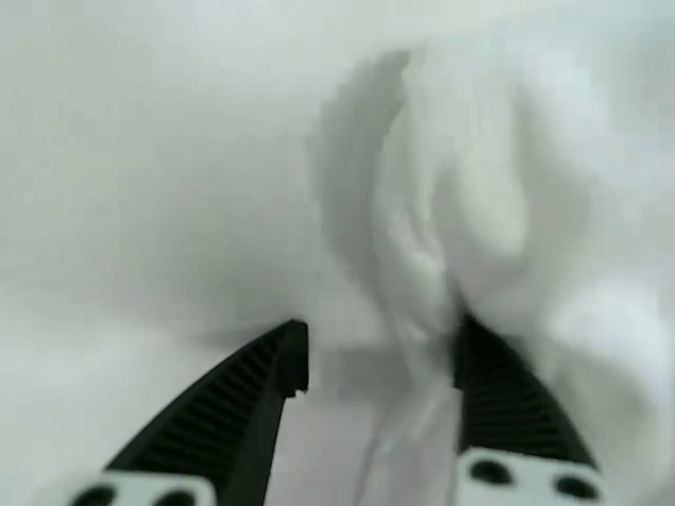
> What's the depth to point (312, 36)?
approximately 110 mm
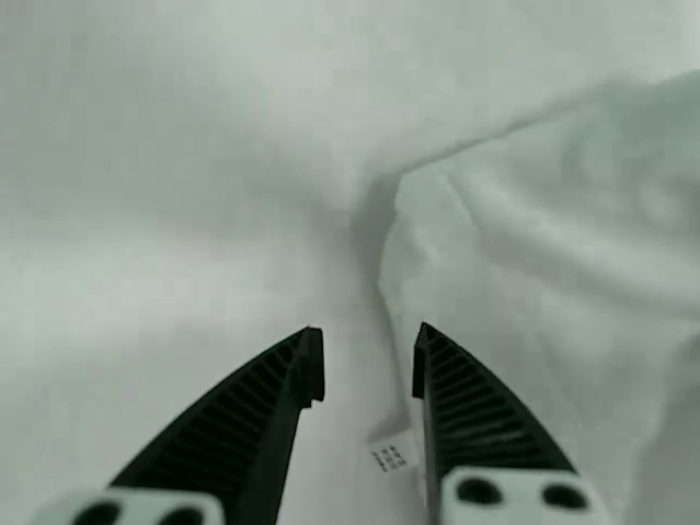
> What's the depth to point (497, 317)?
approximately 178 mm
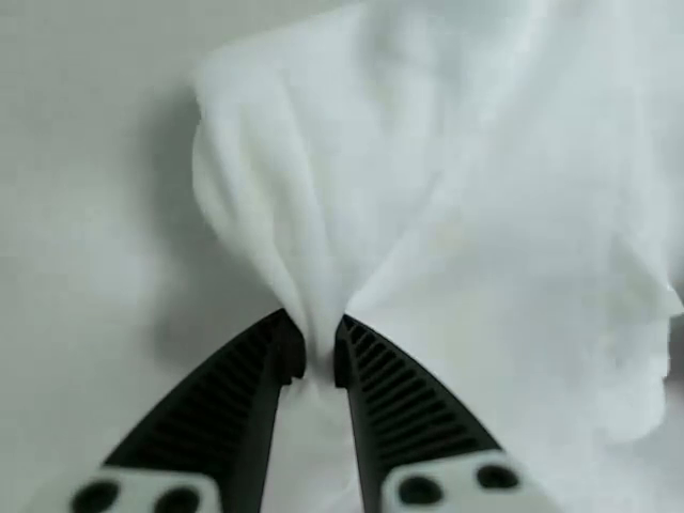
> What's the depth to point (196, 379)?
approximately 109 mm
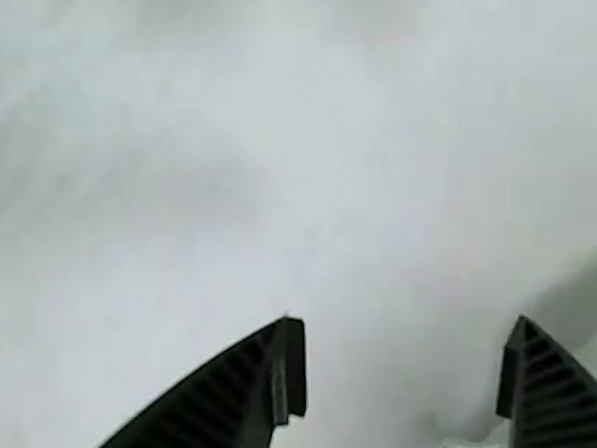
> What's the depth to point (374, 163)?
approximately 179 mm
